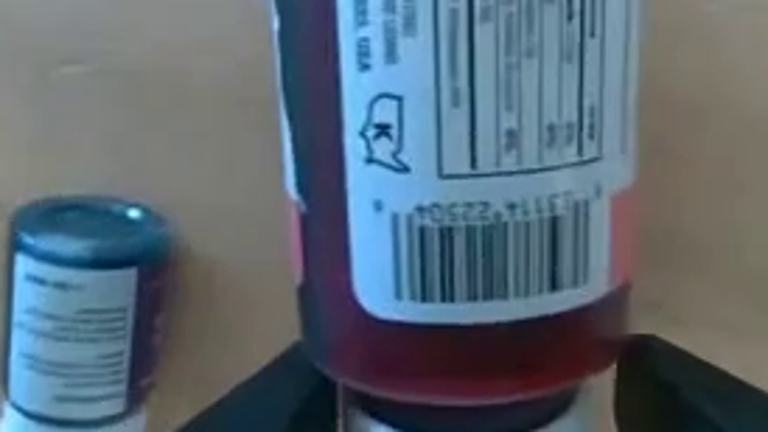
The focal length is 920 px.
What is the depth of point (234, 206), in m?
0.116
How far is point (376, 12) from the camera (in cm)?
7.4
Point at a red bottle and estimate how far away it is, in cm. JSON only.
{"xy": [458, 65], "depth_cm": 7.5}
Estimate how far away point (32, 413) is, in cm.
10.9
